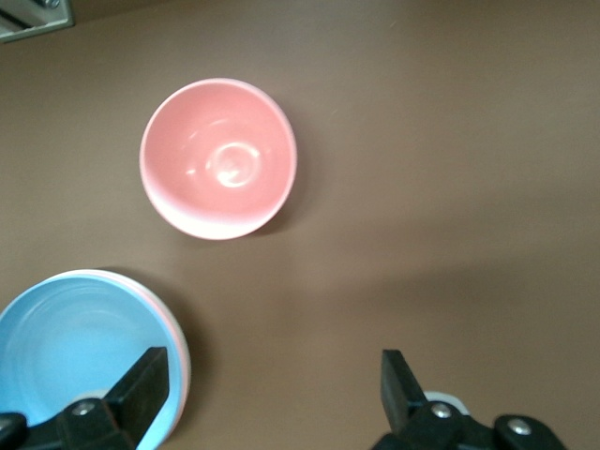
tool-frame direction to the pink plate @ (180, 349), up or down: down
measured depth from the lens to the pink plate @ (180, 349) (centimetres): 35.2
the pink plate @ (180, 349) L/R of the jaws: left
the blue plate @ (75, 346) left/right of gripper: left
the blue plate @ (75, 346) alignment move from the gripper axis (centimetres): left 22.7, then down 9.2
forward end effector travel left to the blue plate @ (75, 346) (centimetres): 20.9
